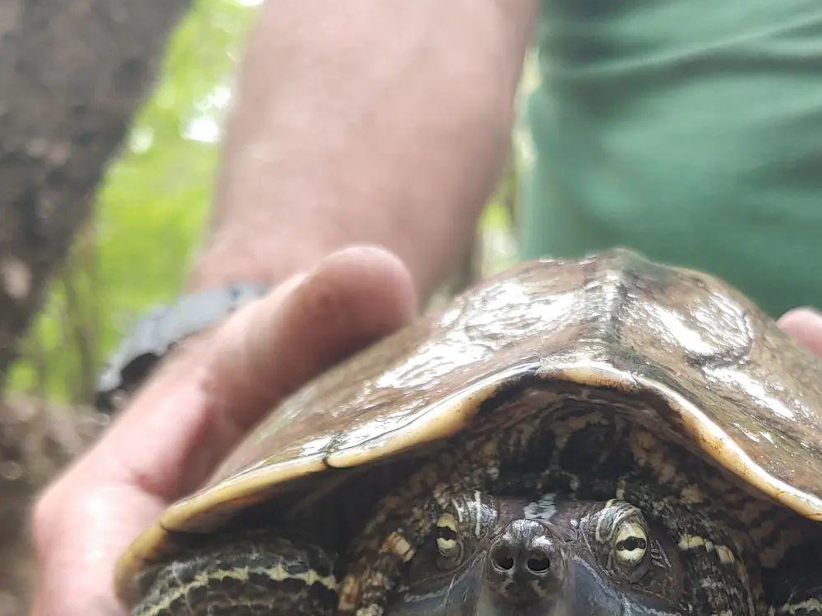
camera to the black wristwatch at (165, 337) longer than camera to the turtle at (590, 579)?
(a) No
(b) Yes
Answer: b
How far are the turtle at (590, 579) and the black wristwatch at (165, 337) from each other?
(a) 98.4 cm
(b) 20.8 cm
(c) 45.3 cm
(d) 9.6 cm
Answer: b
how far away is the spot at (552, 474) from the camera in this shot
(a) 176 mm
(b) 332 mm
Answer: b
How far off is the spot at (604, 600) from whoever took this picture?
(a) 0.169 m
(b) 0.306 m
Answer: b
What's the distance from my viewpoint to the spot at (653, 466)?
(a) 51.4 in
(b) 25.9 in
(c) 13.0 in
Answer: c
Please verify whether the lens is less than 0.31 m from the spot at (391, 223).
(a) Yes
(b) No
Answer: b
